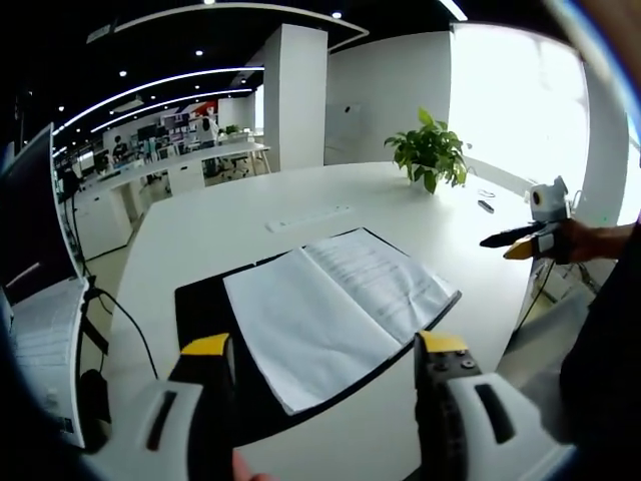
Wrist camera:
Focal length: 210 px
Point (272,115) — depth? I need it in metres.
Depth: 2.53 m.

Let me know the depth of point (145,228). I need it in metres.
The camera is 0.57 m from point (145,228).

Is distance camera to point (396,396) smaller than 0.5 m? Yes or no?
yes

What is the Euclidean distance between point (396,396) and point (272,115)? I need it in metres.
The distance is about 3.13 m.

